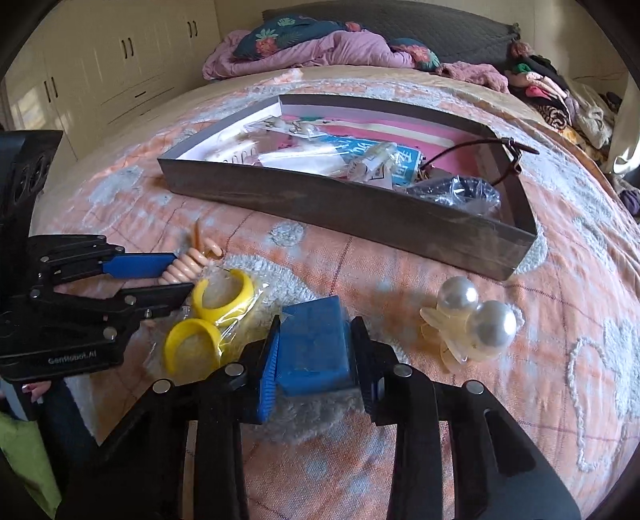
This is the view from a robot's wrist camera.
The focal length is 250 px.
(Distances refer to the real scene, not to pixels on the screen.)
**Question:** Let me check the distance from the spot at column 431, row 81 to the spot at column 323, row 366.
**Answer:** 105.1 cm

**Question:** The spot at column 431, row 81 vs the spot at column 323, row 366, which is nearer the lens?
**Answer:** the spot at column 323, row 366

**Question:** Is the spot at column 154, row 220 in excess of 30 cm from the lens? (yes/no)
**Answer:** no

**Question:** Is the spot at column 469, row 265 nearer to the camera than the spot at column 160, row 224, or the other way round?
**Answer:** the spot at column 469, row 265

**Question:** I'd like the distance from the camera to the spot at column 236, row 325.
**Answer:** 12.0 cm

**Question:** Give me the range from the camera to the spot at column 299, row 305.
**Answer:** 11.5 cm

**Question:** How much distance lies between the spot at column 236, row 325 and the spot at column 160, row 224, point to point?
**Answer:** 12.8 cm

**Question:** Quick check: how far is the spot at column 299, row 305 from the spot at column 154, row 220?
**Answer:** 16.6 cm

